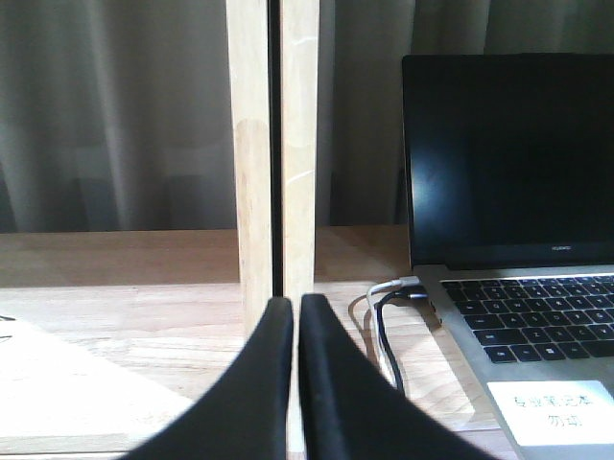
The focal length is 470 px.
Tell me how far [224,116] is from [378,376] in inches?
22.50

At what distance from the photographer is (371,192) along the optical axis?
0.650 metres

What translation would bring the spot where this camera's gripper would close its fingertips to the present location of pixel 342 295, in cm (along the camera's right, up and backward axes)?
(4.3, -5.1, -32.8)

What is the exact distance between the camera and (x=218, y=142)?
632 mm

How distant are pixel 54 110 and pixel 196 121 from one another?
0.173m

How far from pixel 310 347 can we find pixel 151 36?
57.1 cm

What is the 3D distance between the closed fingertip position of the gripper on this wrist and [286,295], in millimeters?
122

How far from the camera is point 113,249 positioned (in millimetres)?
546

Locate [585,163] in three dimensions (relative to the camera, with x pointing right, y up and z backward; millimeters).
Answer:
(293, 47, -485)

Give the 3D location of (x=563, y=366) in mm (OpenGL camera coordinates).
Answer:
(190, -111, -341)

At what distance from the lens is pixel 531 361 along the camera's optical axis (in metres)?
0.345

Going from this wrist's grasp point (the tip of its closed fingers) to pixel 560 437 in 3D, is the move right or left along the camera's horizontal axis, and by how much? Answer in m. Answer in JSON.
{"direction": "right", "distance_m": 0.160}

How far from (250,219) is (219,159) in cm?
42.0

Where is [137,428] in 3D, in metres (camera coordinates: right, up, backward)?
(-0.101, -0.140, -0.307)

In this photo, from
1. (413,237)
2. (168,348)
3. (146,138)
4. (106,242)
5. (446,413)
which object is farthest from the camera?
(146,138)

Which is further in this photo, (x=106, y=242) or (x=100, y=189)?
(x=100, y=189)

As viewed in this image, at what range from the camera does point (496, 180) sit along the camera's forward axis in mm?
482

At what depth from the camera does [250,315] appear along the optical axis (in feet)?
0.796

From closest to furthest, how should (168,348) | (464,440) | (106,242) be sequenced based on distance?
(464,440)
(168,348)
(106,242)

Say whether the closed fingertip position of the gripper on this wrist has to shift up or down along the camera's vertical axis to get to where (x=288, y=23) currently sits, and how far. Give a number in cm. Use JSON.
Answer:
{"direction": "up", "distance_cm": 10.8}

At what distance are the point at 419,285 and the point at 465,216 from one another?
0.090 meters

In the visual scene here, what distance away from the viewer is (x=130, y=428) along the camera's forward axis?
307mm

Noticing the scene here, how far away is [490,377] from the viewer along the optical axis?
33.2 cm

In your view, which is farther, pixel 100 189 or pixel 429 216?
pixel 100 189

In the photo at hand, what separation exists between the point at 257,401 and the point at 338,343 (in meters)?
0.023

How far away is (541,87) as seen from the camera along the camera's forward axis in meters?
0.487

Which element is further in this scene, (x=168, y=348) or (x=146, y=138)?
(x=146, y=138)
